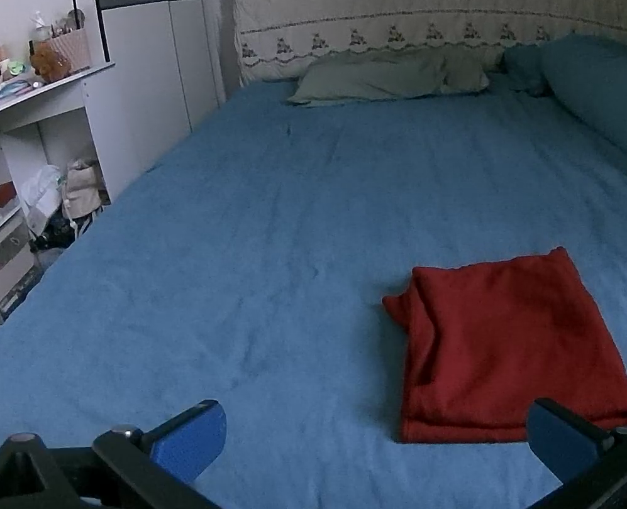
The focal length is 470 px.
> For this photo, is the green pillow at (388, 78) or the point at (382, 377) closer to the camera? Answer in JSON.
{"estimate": "point at (382, 377)"}
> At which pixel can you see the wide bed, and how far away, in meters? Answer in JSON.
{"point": [269, 251], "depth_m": 0.726}
